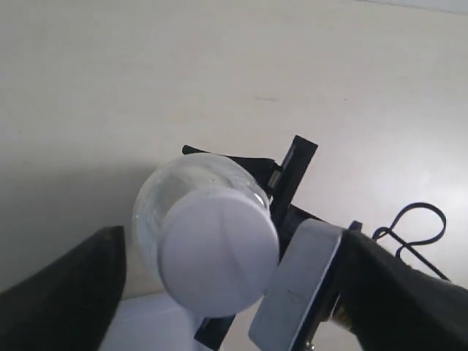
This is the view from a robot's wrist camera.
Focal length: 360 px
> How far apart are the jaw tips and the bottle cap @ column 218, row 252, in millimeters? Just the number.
7
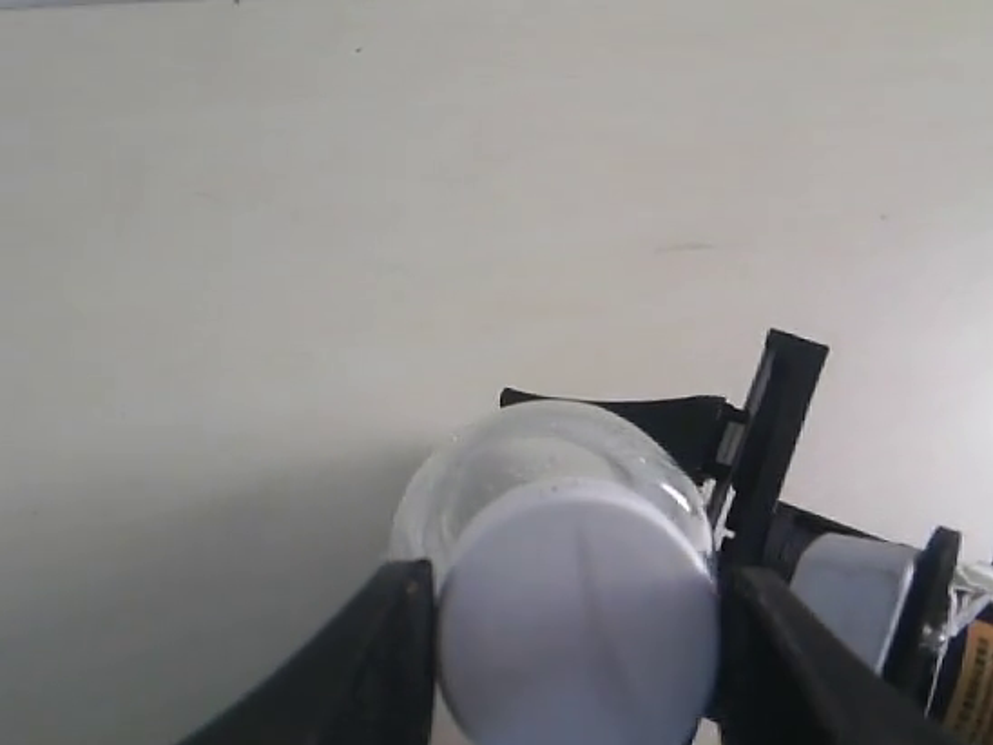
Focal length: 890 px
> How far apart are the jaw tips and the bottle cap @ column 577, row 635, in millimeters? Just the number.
18
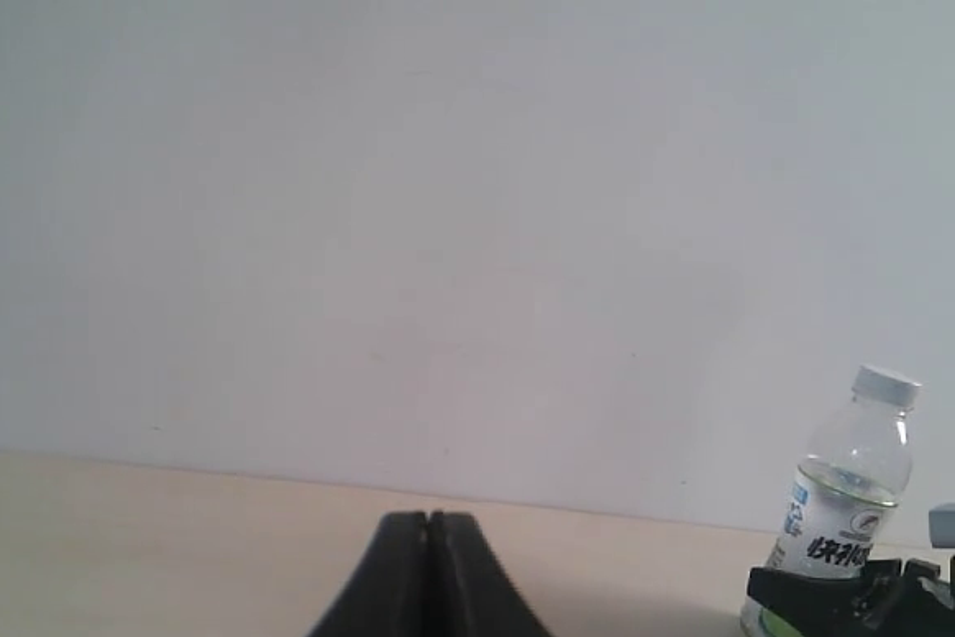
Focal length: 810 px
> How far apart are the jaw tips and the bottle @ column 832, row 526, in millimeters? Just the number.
442
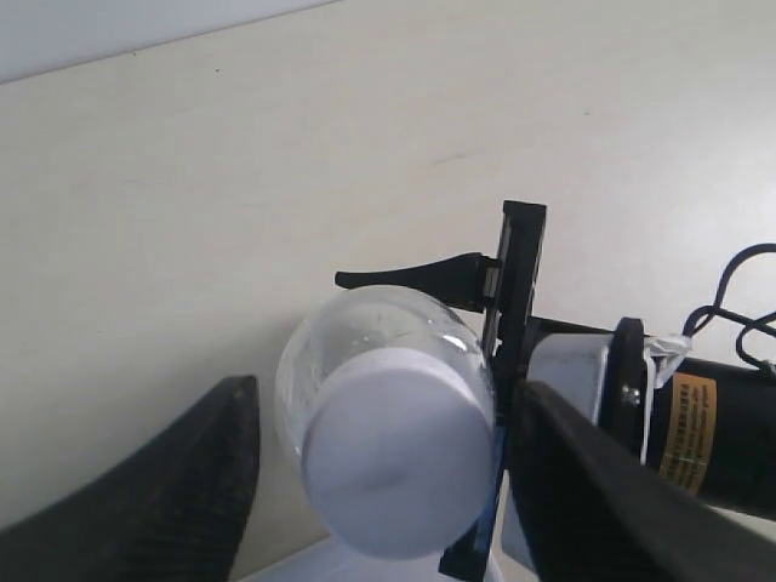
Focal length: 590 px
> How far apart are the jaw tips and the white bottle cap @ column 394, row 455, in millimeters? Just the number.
7
